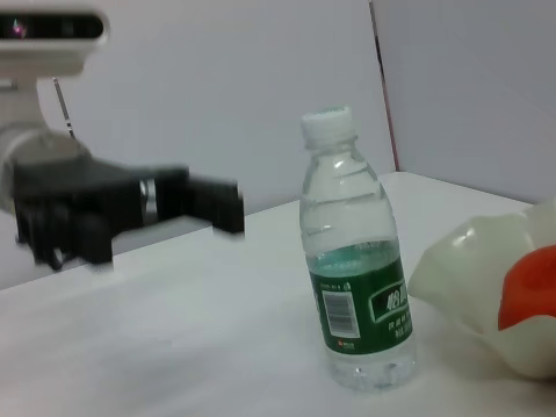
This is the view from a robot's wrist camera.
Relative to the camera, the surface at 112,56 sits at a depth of 82.2 centimeters.
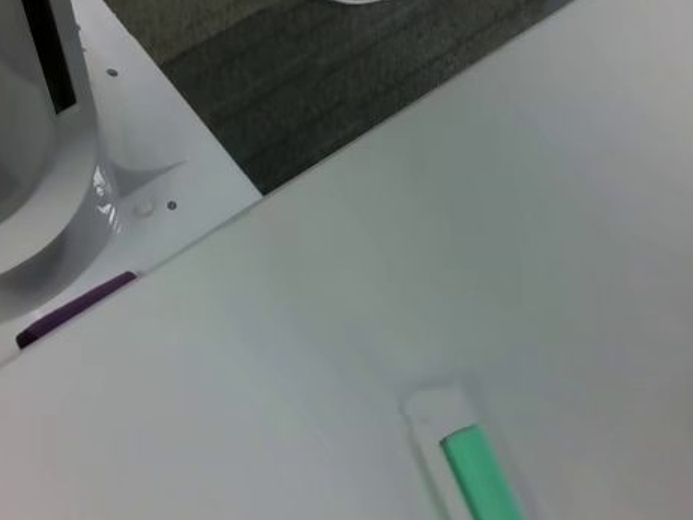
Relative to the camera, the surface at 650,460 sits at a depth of 21.0 centimeters.
